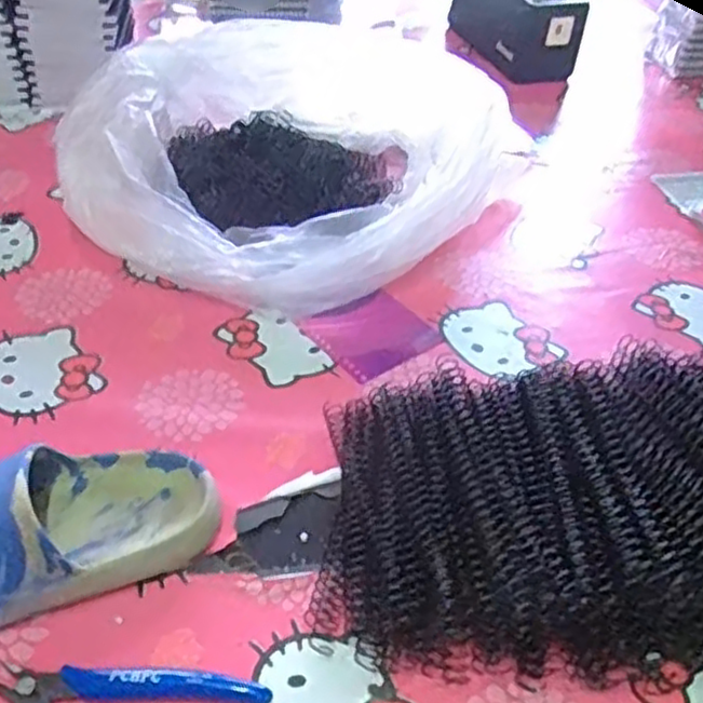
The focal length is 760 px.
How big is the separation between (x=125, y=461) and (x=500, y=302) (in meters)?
0.307

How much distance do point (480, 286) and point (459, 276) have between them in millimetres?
19

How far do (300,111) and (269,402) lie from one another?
0.313 metres

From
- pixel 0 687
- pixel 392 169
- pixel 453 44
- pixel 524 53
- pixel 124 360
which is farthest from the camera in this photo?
pixel 453 44

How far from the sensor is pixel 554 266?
63.2cm

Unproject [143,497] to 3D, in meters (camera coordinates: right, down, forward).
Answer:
(-0.116, 0.081, 0.422)

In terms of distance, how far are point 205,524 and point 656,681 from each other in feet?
0.771

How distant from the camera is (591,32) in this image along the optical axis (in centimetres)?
106.3

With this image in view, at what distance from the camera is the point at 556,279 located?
0.616 meters

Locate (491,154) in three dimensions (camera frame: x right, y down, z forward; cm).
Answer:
(11.1, -15.6, 60.5)

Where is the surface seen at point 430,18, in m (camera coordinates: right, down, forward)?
(0.112, -0.475, 1.083)

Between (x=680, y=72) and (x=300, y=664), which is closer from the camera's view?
(x=300, y=664)

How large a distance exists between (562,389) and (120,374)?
28.2cm

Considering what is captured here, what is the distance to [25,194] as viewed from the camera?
0.659 m

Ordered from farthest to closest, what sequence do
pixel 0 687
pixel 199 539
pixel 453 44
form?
pixel 453 44 → pixel 199 539 → pixel 0 687

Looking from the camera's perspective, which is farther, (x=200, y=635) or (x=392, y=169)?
(x=392, y=169)

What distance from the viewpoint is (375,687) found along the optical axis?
36.2cm

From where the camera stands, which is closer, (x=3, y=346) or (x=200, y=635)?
(x=200, y=635)

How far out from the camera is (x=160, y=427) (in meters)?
0.474

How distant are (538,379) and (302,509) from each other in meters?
0.155

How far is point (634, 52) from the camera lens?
105.9cm

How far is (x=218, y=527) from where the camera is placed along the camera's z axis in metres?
0.417

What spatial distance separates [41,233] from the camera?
619 millimetres
